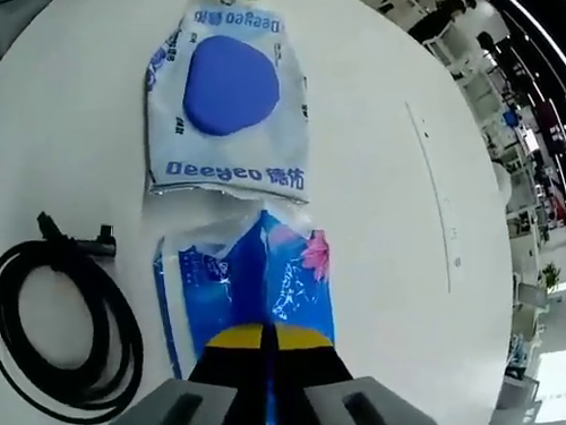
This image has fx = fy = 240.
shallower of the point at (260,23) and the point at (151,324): point at (151,324)
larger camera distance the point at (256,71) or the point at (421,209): point at (421,209)
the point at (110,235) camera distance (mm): 107
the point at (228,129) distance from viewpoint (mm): 155
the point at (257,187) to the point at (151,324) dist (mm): 104
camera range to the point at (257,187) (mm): 143
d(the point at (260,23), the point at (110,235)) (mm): 241
